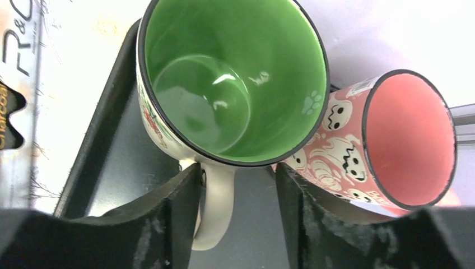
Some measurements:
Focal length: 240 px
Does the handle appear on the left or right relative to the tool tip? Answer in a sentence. It's left for the handle.
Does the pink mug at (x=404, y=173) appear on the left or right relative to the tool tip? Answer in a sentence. It's right for the pink mug at (x=404, y=173).
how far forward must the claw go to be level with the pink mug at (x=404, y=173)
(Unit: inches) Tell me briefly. Around 0.3 in to go.
